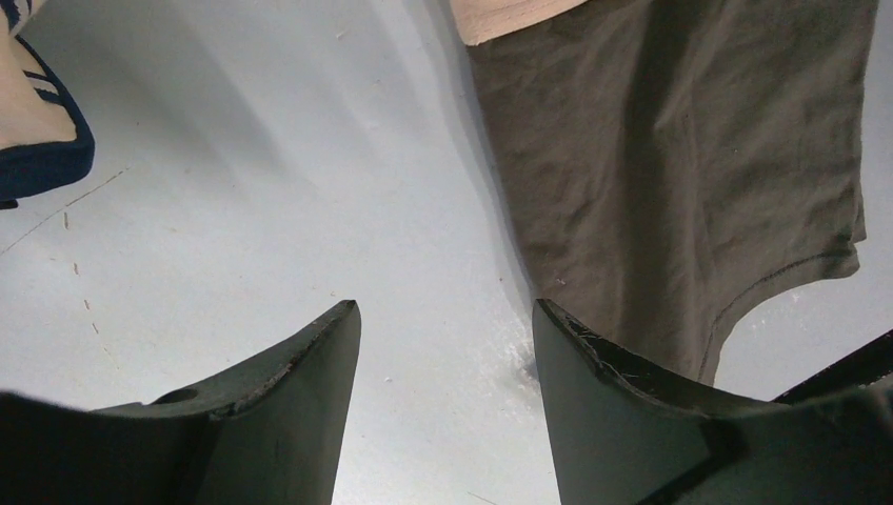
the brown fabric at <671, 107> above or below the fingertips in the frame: above
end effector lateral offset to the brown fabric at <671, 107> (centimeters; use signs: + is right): +10
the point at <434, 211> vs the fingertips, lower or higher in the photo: higher
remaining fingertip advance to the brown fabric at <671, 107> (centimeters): 9
